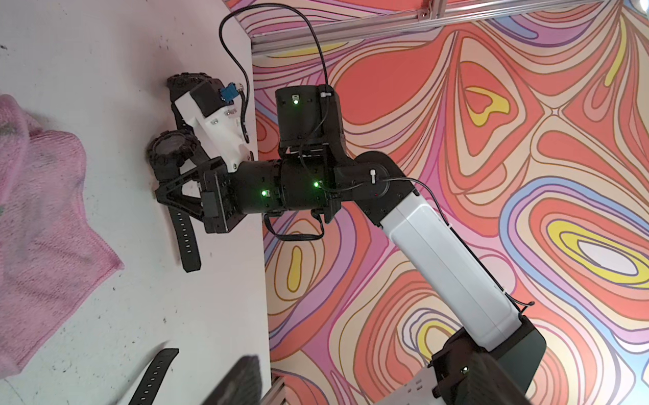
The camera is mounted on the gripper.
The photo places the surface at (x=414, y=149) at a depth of 29.9 inches.
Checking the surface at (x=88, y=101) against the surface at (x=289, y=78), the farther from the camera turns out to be the surface at (x=289, y=78).
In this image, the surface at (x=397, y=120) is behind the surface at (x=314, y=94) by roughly 15.4 inches.
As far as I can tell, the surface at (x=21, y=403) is 10.8 inches from the camera.
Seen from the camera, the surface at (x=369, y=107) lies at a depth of 31.3 inches.
